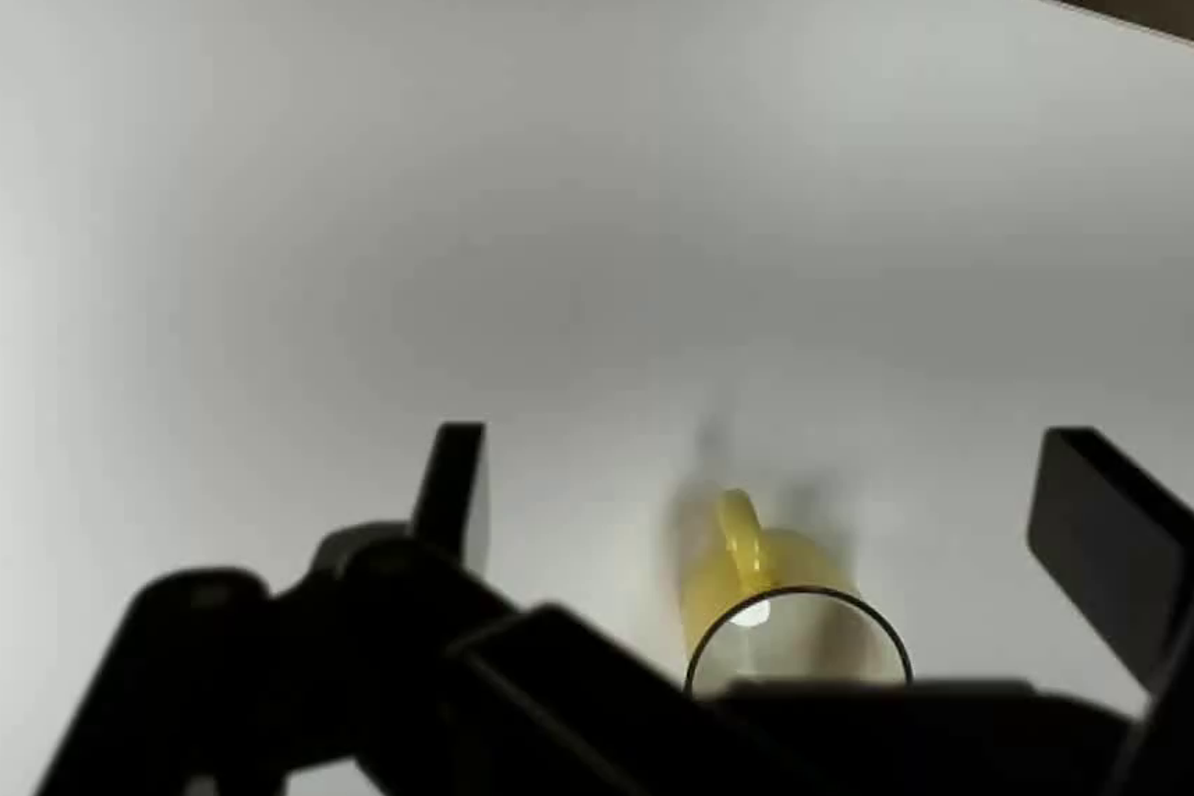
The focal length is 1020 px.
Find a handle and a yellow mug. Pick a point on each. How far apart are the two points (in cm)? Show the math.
Handle: at (740, 527), depth ≈ 43.7 cm
Yellow mug: at (783, 622), depth ≈ 51.2 cm
Offset in the image plane ≈ 7.0 cm
Depth offset = 51.2 − 43.7 = 7.5 cm
Distance = √(offset in the image plane² + depth offset²) = √(7.0² + 7.5²) = 10.3 cm
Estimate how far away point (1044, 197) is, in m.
0.47
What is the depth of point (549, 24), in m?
0.46
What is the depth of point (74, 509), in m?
0.52
